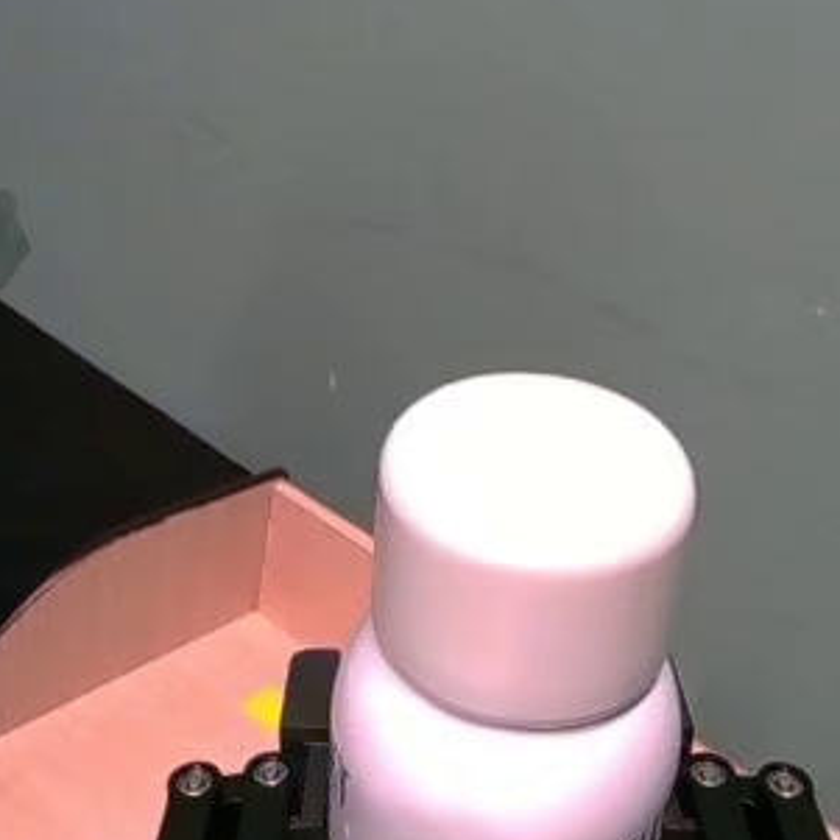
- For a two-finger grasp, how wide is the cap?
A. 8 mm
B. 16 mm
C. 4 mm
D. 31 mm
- D.
